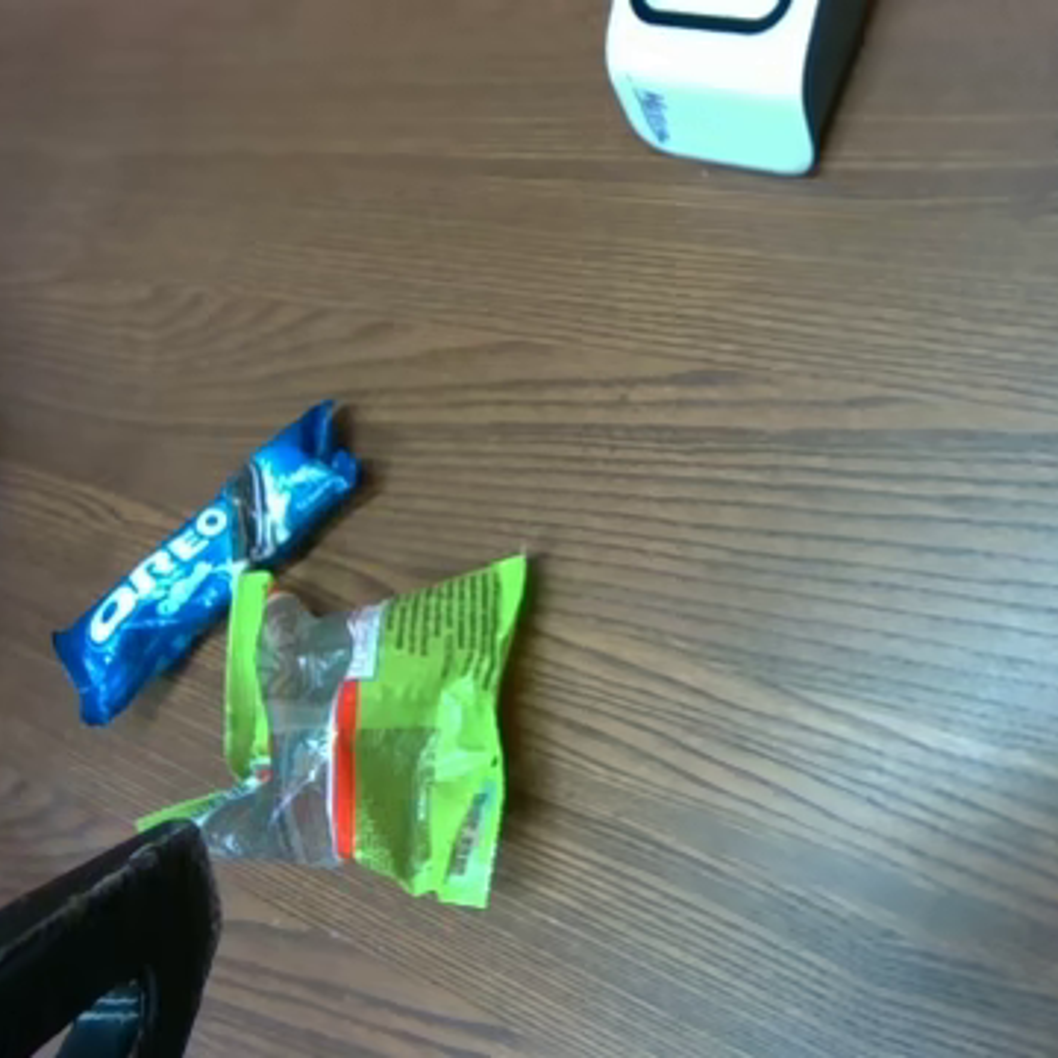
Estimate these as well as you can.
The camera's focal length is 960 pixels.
[INFO] gripper opening for the blue Oreo packet at column 154, row 615: 0.040 m
[INFO] the blue Oreo packet at column 154, row 615 observed depth: 0.455 m
[INFO] longest side of the blue Oreo packet at column 154, row 615: 0.172 m
[INFO] the green packet at column 362, row 747 z-depth: 0.377 m
